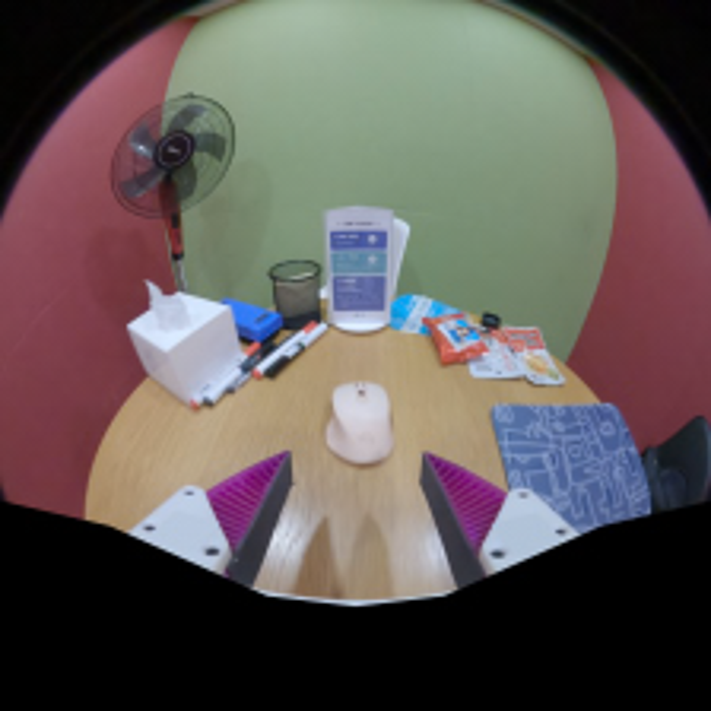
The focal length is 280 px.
Q: In terms of depth, which comes first from the camera: the black desk fan at pixel (172, 160) or the white tissue box at pixel (179, 338)?
(A) the white tissue box
(B) the black desk fan
A: (A)
Q: In terms of depth, which comes first from the camera: the sign stand at pixel (363, 271) or the patterned grey mouse mat at pixel (566, 455)?
(A) the patterned grey mouse mat
(B) the sign stand
A: (A)
Q: In terms of depth, which comes first from the camera: the round wooden table at pixel (192, 445) or pixel (182, 515)?
(A) pixel (182, 515)
(B) the round wooden table at pixel (192, 445)
A: (A)
Q: In terms of depth, which comes first from the camera: the white computer mouse at pixel (360, 420) or pixel (411, 138)?
(A) pixel (411, 138)
(B) the white computer mouse at pixel (360, 420)
A: (B)
Q: In terms of depth, which comes first from the camera: pixel (423, 204) or pixel (506, 452)?
(A) pixel (423, 204)
(B) pixel (506, 452)
A: (B)
Q: Depth to pixel (525, 430), please.
(A) 30.3 centimetres
(B) 54.2 centimetres
(C) 16.9 centimetres
(D) 9.4 centimetres
A: (A)
Q: Work out how far pixel (360, 322) is from the camera's viewpoint.
(A) 70.2 centimetres
(B) 31.6 centimetres
(C) 47.1 centimetres
A: (C)
Q: Give me the depth of pixel (252, 538).
(A) 1.7 centimetres
(B) 0.8 centimetres
(C) 3.7 centimetres
(D) 8.0 centimetres
A: (D)
